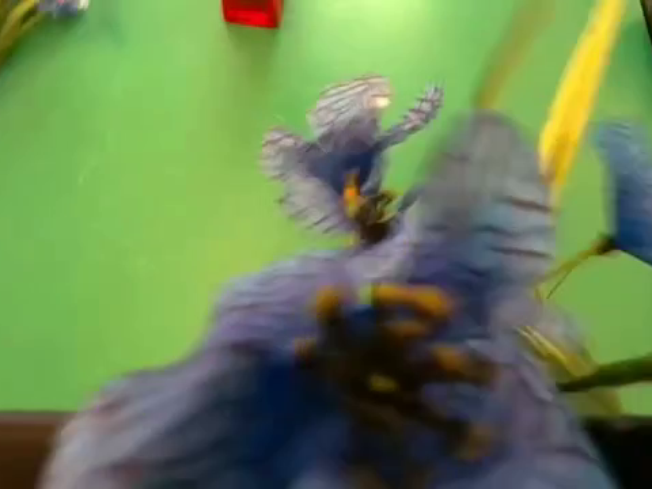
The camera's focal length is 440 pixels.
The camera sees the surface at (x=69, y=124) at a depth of 0.372 m.
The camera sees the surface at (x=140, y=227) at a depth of 0.347 m.
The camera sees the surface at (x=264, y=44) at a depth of 0.400 m.
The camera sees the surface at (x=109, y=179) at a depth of 0.358 m.
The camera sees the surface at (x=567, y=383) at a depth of 0.319 m.
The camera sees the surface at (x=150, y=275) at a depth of 0.336 m.
